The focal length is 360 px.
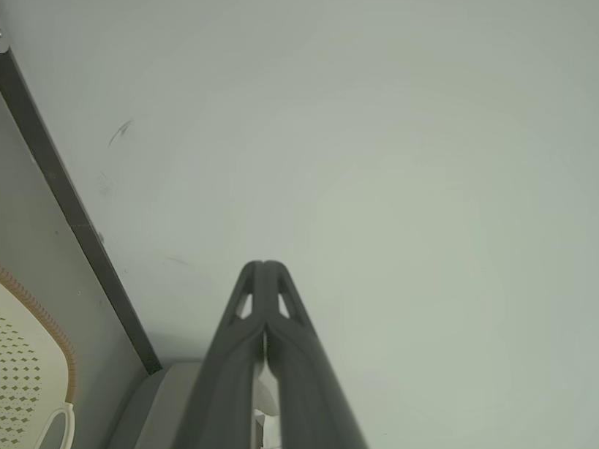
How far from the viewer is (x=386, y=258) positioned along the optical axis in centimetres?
66.3

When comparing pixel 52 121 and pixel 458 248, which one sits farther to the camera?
pixel 458 248

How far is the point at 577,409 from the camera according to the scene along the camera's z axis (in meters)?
0.874

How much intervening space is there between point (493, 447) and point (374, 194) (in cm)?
87.6

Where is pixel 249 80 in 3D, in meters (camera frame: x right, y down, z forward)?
(-0.068, -0.201, 0.491)

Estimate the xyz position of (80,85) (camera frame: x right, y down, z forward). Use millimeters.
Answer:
(-321, -206, 497)

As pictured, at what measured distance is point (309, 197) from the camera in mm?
597

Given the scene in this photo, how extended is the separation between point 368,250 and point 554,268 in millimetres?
329

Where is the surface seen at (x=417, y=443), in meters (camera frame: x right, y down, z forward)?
(0.335, 0.619, 1.026)

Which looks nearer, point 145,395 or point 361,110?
point 361,110

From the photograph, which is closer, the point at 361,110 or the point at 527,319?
the point at 361,110

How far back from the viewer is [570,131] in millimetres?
520

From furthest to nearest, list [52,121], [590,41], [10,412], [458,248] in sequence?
[458,248] → [52,121] → [590,41] → [10,412]

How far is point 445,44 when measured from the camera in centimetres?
46.2

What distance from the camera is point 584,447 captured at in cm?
93.9

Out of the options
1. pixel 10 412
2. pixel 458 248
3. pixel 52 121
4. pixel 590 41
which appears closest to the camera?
pixel 10 412

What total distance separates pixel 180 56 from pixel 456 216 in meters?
0.490

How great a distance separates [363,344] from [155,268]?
472 millimetres

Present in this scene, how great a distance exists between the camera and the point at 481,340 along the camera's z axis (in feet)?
2.529

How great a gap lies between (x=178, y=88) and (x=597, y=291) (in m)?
0.812

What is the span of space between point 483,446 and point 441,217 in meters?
0.779

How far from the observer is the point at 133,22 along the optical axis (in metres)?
0.449

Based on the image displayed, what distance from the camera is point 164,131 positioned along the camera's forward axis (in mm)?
536
